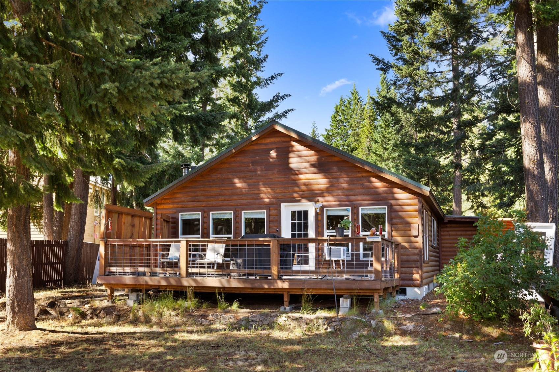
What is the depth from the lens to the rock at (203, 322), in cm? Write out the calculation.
Opposite edges: (194, 320), (211, 322)
Actual size across the view ≈ 37.4 cm
Size in the image = √((211 - 194)² + (322 - 320)²) = 17 px
Focal length ≈ 440 px
Depth = focal length · actual size / size in the image = 440 · 37.4 / 17 = 968.0 cm
